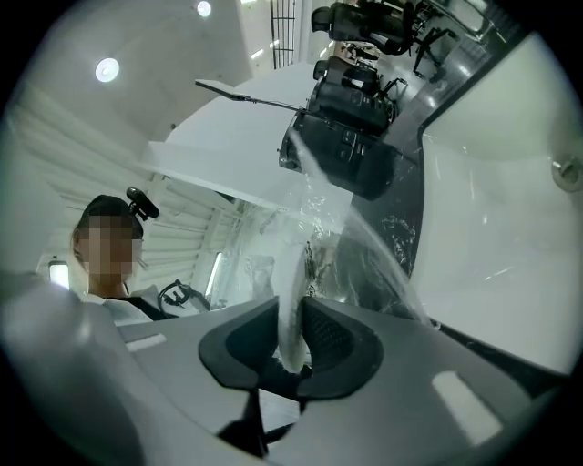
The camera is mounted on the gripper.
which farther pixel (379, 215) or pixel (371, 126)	Pixel (371, 126)
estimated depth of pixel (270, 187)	0.78m
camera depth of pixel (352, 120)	1.16m
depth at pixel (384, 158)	0.28m
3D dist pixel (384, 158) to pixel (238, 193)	0.76m
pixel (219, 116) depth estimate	1.61m
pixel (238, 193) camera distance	0.79m
